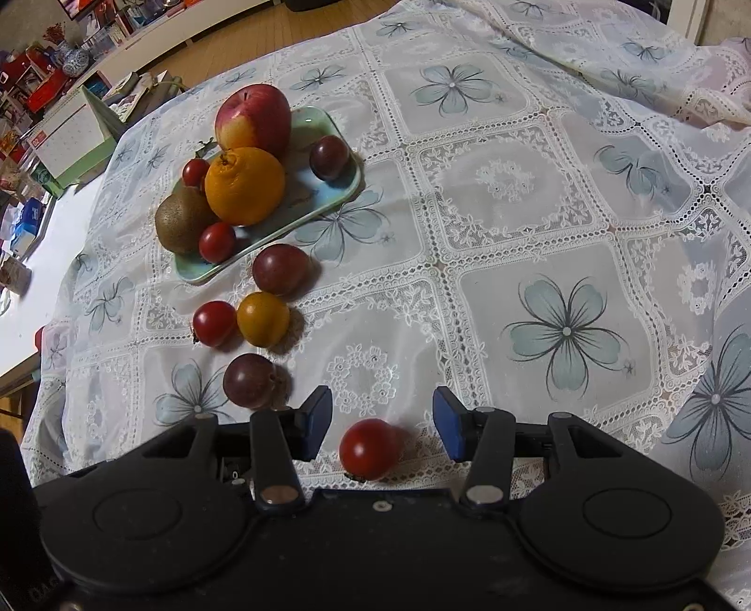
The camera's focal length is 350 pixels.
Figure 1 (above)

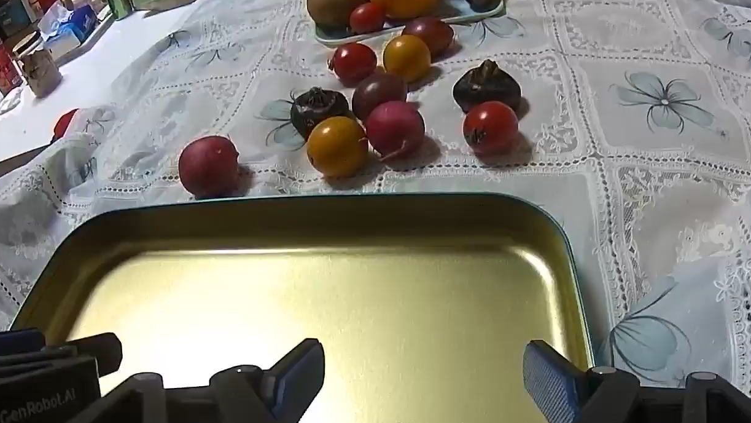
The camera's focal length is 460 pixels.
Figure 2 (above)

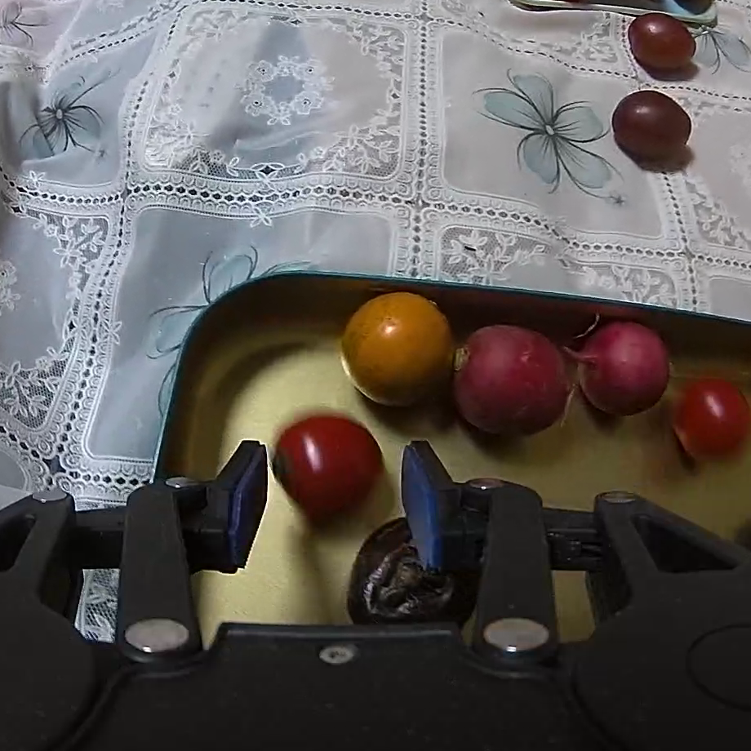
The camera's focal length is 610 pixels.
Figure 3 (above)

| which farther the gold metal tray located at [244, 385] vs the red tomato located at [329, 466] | gold metal tray |
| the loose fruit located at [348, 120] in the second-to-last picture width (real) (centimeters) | 3.7 |
